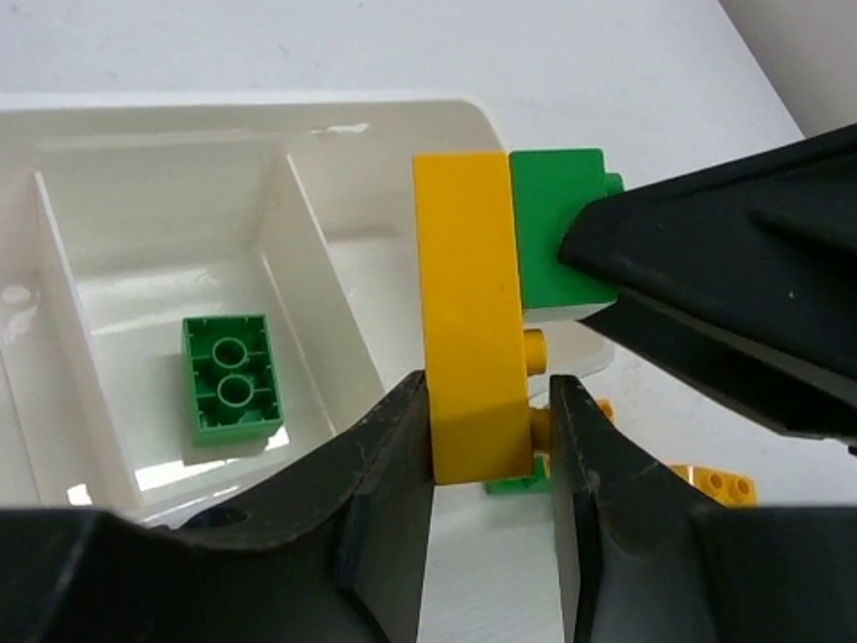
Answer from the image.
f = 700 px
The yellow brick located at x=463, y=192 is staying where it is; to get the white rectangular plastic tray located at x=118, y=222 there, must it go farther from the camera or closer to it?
Closer.
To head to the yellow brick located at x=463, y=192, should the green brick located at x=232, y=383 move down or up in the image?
Up.
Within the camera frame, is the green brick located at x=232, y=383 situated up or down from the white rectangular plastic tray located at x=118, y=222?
Down.
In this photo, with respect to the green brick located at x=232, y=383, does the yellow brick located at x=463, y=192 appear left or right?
Right.
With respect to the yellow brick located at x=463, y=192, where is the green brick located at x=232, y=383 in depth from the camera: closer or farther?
Farther.
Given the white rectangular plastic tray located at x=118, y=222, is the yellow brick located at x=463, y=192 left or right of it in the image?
Right.
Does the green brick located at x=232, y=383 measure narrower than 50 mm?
Yes.
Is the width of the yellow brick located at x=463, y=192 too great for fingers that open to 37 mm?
No.
